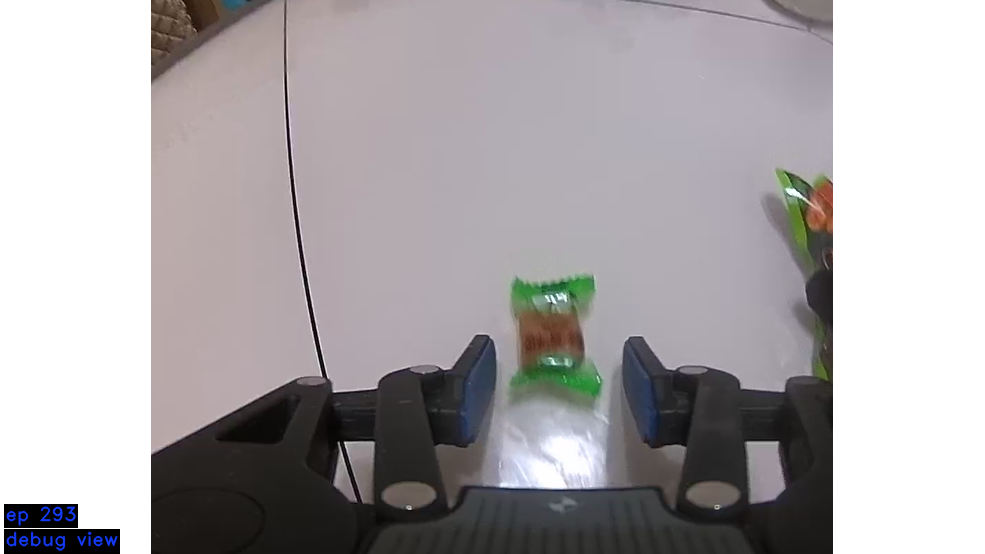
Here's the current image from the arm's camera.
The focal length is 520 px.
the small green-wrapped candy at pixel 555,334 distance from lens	6.7 in
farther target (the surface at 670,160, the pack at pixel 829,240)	the surface at 670,160
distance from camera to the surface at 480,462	6.6 in
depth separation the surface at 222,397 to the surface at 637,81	3.0 in
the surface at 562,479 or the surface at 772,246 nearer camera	the surface at 562,479
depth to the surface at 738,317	7.3 in
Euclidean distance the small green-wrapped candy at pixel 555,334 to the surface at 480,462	2.0 in
